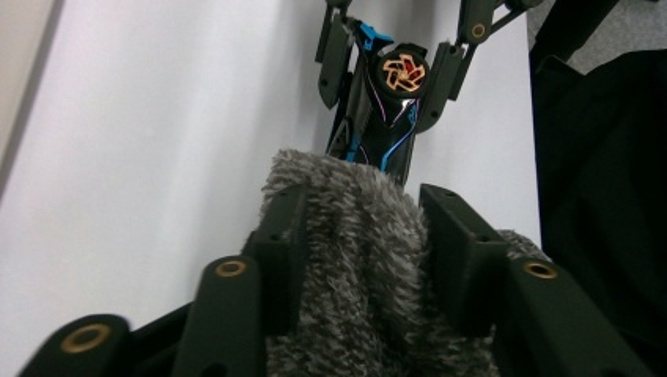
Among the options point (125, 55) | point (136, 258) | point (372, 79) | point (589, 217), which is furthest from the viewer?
point (589, 217)

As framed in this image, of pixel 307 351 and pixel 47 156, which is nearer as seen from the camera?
pixel 307 351

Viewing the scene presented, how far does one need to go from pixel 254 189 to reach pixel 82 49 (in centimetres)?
13.9

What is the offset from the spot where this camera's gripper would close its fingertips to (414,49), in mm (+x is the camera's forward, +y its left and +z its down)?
(22, -23, -63)

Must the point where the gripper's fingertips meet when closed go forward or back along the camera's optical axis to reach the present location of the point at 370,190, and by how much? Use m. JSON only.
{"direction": "back", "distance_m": 0.018}

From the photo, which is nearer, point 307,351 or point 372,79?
point 307,351

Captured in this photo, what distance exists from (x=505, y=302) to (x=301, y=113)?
0.513ft

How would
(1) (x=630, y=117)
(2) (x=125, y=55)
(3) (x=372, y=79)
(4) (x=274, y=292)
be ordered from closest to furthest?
(4) (x=274, y=292)
(3) (x=372, y=79)
(2) (x=125, y=55)
(1) (x=630, y=117)

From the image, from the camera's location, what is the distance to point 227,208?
7.30 inches

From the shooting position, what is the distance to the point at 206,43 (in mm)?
210

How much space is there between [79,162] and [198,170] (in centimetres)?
6.7

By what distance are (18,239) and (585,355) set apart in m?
0.240

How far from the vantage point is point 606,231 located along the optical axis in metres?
0.247

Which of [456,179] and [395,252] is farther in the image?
[456,179]

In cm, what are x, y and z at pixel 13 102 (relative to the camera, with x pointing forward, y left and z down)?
(18.4, 17.4, -4.7)

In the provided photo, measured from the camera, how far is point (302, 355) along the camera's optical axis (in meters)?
0.090

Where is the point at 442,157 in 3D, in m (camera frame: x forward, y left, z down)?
(0.196, -0.063, -0.018)

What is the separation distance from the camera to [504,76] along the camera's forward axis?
0.211 meters

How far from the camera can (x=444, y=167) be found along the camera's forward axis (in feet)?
0.640

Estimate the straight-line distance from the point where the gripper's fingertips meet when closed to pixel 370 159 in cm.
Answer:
2.8

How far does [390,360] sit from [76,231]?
0.178 meters

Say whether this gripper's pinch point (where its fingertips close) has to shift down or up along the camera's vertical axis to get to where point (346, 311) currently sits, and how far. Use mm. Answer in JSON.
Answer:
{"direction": "down", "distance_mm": 26}

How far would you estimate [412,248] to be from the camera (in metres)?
0.090

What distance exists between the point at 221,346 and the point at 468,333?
0.186ft

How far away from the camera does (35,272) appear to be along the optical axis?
0.571 feet

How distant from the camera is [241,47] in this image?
210 millimetres

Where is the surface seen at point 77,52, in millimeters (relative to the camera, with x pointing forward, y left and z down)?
(205, 155, -83)
